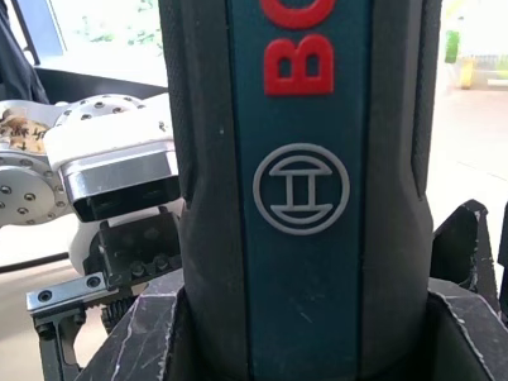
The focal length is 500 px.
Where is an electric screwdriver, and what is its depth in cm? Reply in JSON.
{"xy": [302, 29], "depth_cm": 5.7}
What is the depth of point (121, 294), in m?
0.193
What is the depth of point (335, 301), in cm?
6.5
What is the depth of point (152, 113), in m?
0.185
